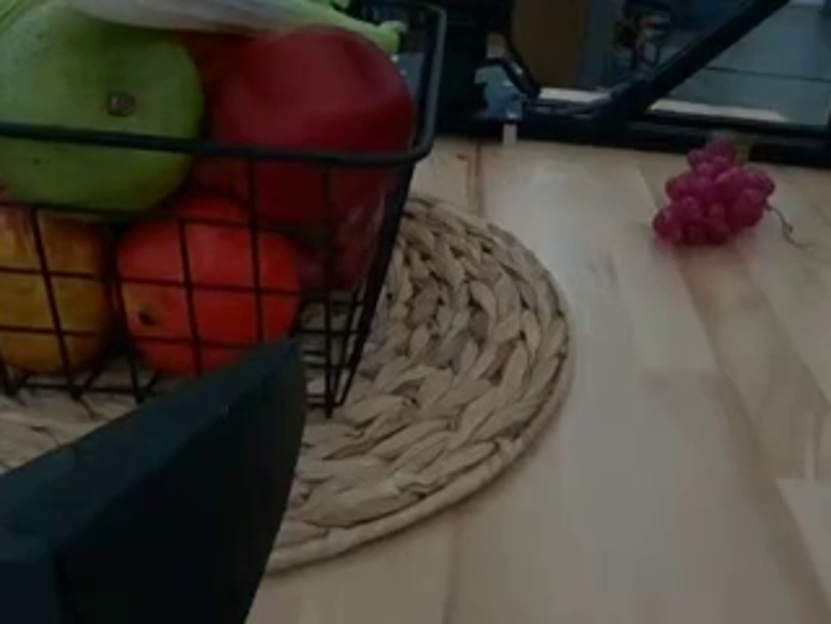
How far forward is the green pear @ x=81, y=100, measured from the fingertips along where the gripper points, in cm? That'd be 18.1 cm.
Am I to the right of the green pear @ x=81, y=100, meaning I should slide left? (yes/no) Yes
